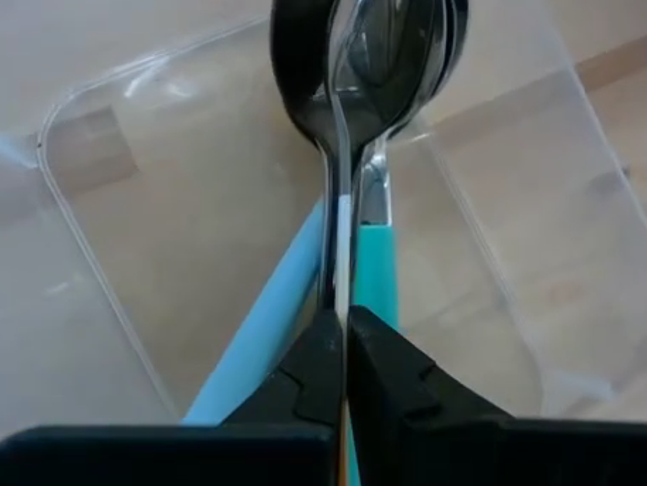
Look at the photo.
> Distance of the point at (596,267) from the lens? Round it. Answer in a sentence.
Looking through the camera, the point at (596,267) is about 18 cm away.
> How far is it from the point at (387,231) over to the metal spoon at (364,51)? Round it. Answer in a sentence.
The point at (387,231) and the metal spoon at (364,51) are 5 cm apart.
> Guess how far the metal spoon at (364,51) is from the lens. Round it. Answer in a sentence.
From the viewpoint of this photo, the metal spoon at (364,51) is 12 cm away.
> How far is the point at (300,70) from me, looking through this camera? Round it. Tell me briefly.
The camera depth at the point at (300,70) is 12 cm.
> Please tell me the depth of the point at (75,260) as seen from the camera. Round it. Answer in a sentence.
By my estimate, the point at (75,260) is 13 cm from the camera.
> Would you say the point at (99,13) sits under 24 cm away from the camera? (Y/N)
Y
